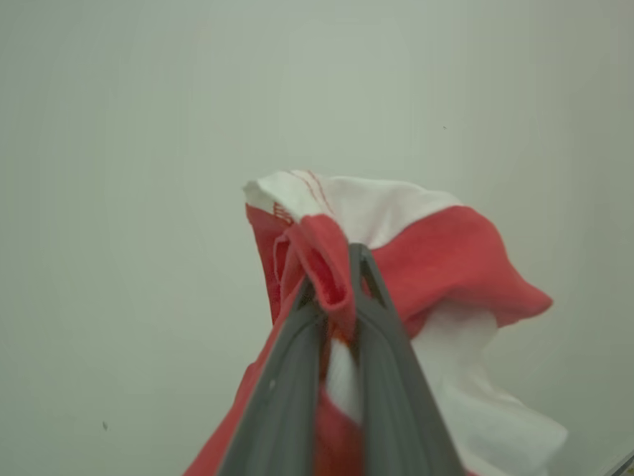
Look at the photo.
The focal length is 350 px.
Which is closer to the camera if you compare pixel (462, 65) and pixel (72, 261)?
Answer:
Pixel (72, 261).
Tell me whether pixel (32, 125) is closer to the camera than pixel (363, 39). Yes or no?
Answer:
Yes.
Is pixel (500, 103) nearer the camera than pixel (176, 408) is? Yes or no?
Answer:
No.
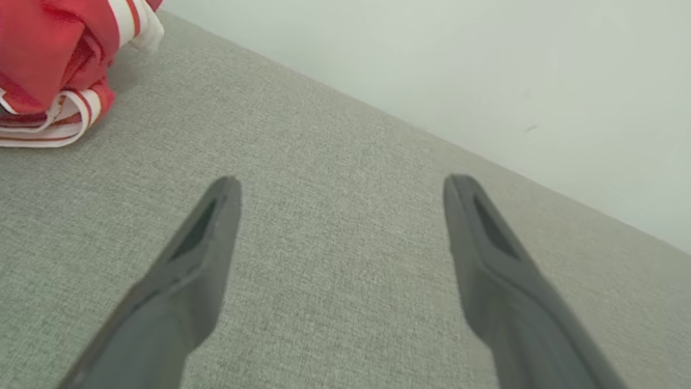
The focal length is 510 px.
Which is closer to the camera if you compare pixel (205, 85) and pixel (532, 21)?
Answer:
Pixel (205, 85).
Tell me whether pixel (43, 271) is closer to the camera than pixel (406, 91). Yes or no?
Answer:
Yes.
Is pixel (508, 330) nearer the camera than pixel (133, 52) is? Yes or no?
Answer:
Yes.
